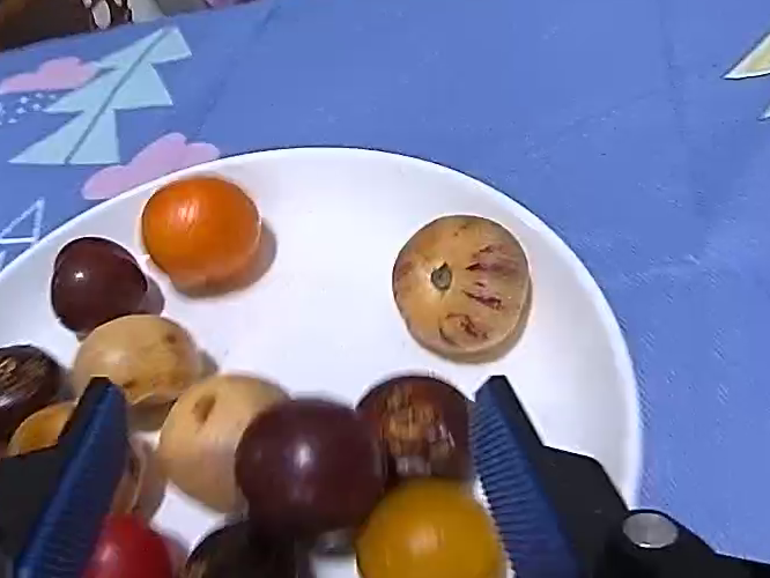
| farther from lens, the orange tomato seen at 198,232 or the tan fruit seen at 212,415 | the orange tomato |
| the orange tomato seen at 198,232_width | 5 centimeters |
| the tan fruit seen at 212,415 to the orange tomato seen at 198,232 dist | 9 centimeters |
